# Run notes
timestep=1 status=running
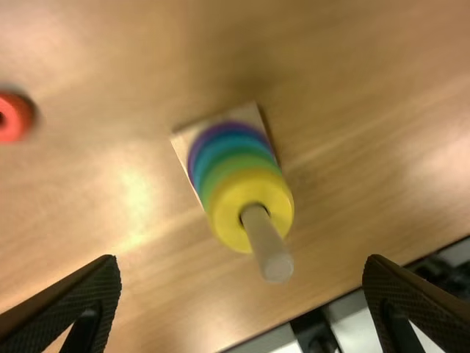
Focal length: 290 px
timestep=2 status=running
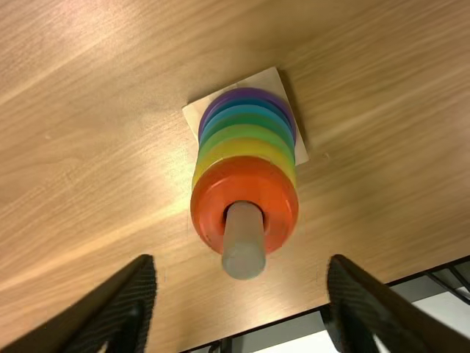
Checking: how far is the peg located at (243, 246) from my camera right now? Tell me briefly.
The peg located at (243, 246) sits 3.4 inches from the camera.

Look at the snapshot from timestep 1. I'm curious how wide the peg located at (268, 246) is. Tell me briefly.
Side to side, the width of the peg located at (268, 246) is about 0.5 inches.

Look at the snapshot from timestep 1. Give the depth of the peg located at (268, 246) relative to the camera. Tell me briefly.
The z-distance from the camera to the peg located at (268, 246) is 4.6 inches.

